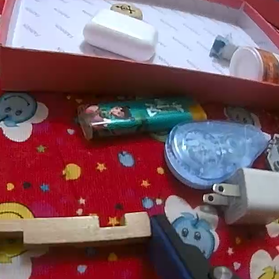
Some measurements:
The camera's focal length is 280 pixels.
In camera coordinates, the blue teardrop case near column 211, row 151 has a depth of 15.6 centimeters.
The estimated depth of pixel column 185, row 277 from the camera is 8.1 centimeters.
The estimated depth of the white earbud case near column 121, row 34 from the camera is 19.0 centimeters.
Between the small jar near column 260, row 64 and the notched wooden bar near column 60, row 231, the one lying at greater depth is the small jar.
Pixel column 87, row 111 lies at roughly 14.8 centimeters from the camera.
Of the two, pixel column 32, row 40 and the green lighter near column 141, row 117, the farther is pixel column 32, row 40.
The estimated depth of pixel column 69, row 86 from the camera is 15.8 centimeters.
